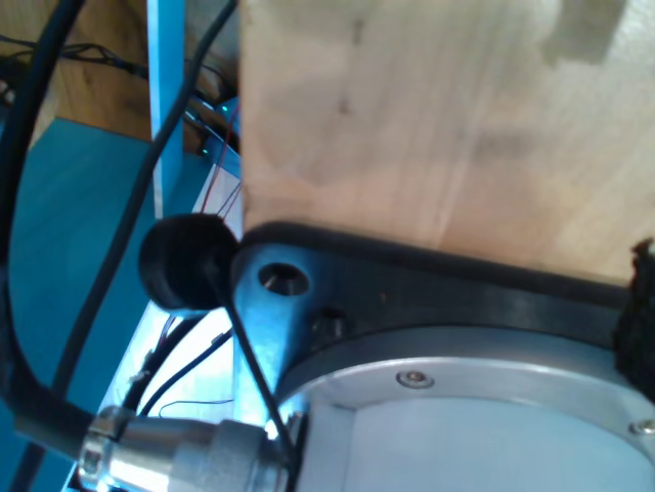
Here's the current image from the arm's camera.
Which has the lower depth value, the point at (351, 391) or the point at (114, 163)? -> The point at (351, 391)
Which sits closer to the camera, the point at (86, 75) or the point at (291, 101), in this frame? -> The point at (291, 101)
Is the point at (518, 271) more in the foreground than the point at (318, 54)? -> No
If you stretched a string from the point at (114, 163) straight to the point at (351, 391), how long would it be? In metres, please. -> 1.110 metres
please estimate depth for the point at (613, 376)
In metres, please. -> 0.131 metres
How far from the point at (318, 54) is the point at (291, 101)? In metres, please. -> 0.011 metres
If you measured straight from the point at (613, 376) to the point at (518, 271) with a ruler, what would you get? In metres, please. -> 0.029 metres
